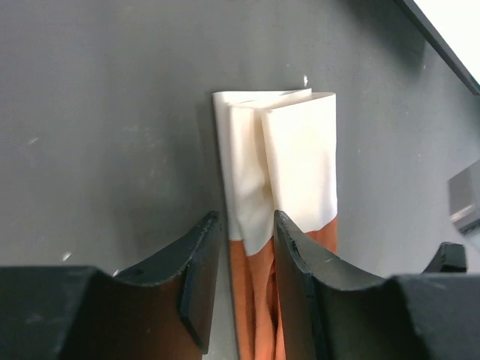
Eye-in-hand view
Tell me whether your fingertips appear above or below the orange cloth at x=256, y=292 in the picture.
above
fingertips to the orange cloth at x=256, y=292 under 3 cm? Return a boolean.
false
